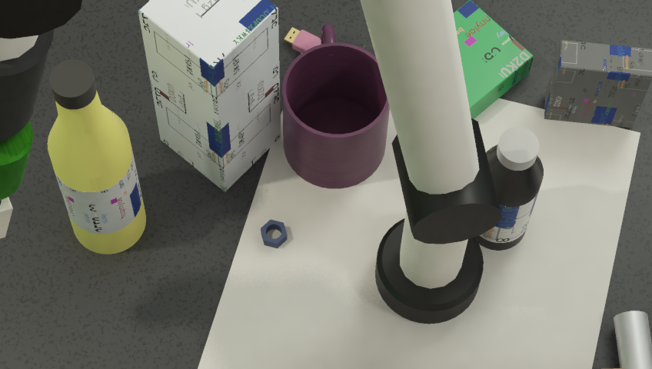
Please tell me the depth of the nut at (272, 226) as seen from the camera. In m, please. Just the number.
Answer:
1.23
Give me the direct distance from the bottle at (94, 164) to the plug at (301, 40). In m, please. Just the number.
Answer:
0.28
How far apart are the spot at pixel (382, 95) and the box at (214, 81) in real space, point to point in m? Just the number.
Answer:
0.19
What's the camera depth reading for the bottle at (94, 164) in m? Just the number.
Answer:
1.09
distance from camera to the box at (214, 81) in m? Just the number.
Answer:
1.09
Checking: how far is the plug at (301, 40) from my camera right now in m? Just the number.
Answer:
1.31
